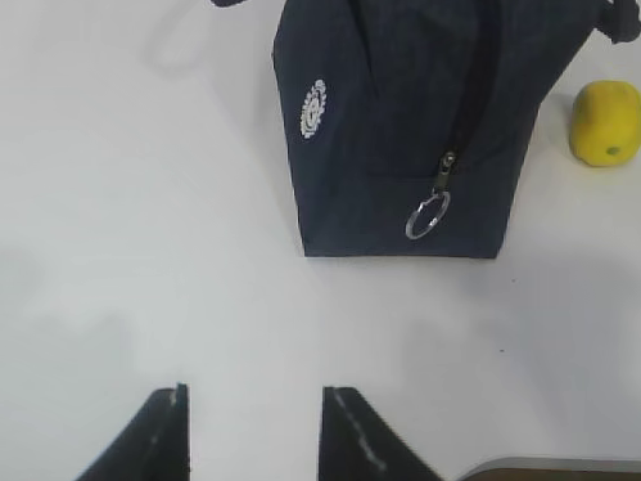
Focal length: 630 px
- gripper needs to line up with the lemon at (605, 122). which way should it move sideways, left or right? Answer in JSON.
- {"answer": "right"}
- Straight-line check: does the lunch bag at (410, 102) lie within 20 cm of the fingertips? Answer in JSON.
- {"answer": false}
- Would going 54 cm forward take the gripper's fingertips beyond the lemon at (605, 122)? Answer in JSON.
- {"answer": true}
